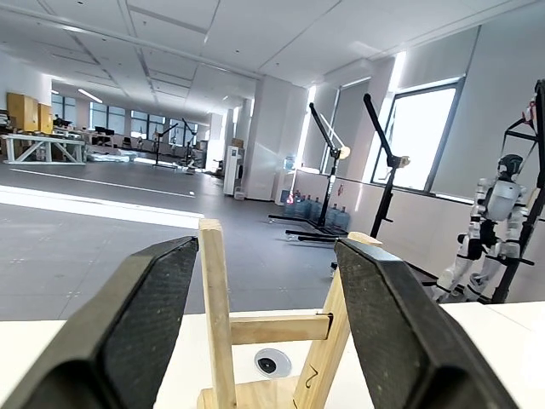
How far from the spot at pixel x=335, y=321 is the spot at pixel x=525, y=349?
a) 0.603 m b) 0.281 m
a
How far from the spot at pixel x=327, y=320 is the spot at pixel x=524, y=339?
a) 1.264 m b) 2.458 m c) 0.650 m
c
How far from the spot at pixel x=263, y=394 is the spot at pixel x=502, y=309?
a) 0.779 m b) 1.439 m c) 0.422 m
a
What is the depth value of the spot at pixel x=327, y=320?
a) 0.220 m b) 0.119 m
a
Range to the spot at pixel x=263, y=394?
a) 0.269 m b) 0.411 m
a
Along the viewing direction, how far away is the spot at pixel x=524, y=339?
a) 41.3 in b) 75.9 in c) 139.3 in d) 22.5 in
d
